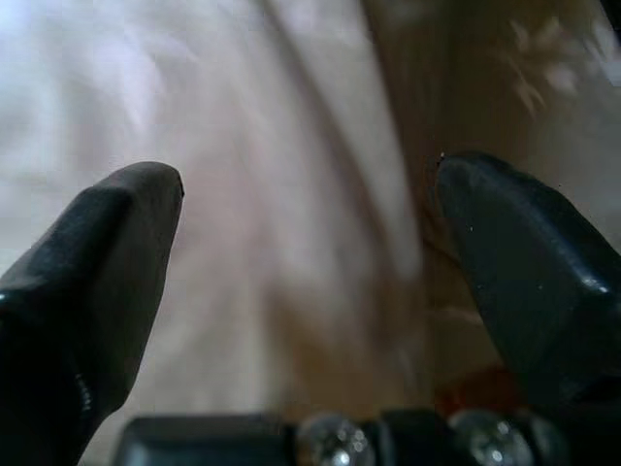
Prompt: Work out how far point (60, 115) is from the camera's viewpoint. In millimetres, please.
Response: 131

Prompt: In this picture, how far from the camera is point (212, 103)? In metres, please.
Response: 0.141

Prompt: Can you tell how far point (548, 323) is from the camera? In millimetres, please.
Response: 63

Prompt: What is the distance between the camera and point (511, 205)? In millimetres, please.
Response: 71

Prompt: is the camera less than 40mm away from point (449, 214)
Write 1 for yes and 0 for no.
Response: 0

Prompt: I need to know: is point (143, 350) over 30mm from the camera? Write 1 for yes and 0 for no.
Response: 1

